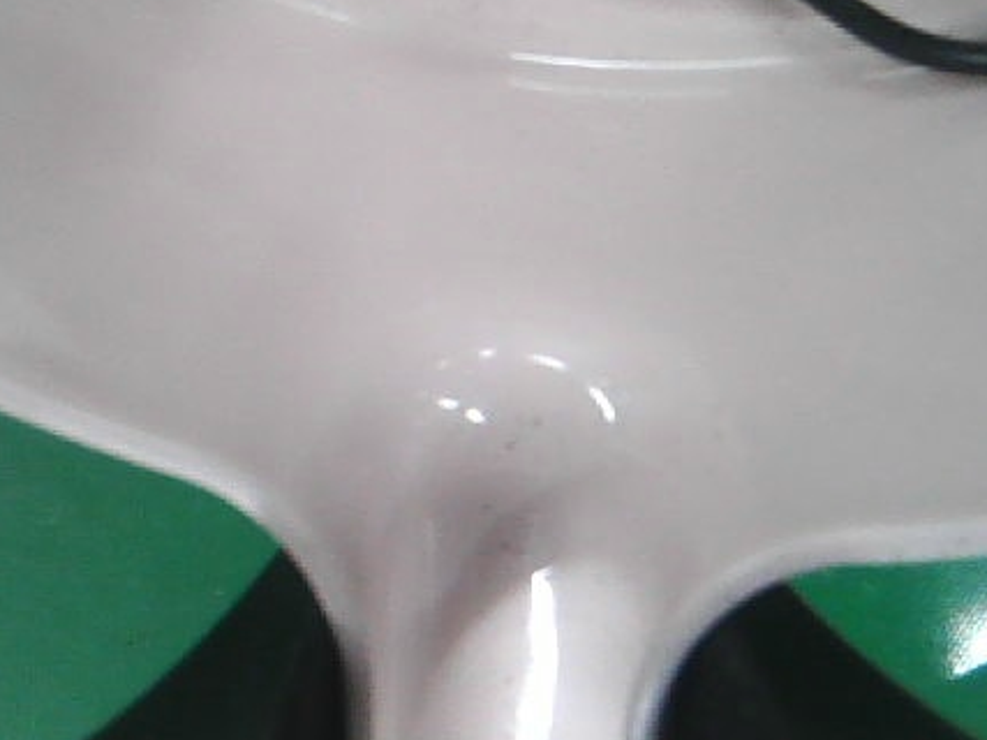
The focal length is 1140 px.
Q1. Calculate the gripper-frame translation, excluding approach, that aligns the gripper with the dustpan at [535, 195]. In cm, please. Answer in JSON. Count left and up as positive.
A1. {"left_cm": -0.5, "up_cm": 3.2}

Q2. Give the along-axis distance from the fingertip plane to the dustpan at [535, 195]. In cm, please. Answer in JSON.
A2. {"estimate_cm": 2.8}

